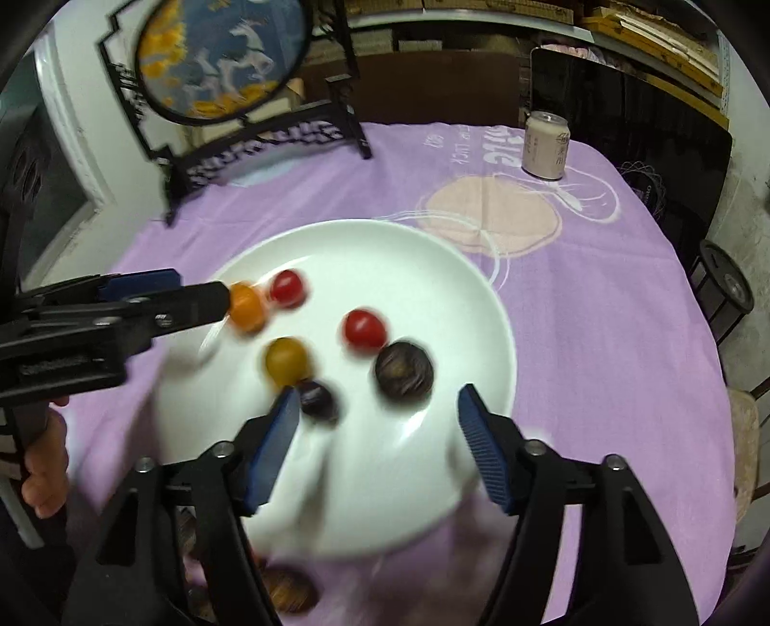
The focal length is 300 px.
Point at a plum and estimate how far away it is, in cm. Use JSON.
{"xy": [403, 369], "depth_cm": 17.1}
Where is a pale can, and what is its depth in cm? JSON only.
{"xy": [546, 144], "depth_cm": 29.7}
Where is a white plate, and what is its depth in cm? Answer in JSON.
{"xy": [433, 251], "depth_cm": 22.8}
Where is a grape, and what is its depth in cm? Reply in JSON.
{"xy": [317, 399], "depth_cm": 16.2}
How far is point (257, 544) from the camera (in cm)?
11.7
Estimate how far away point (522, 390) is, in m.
0.177
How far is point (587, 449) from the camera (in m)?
0.142
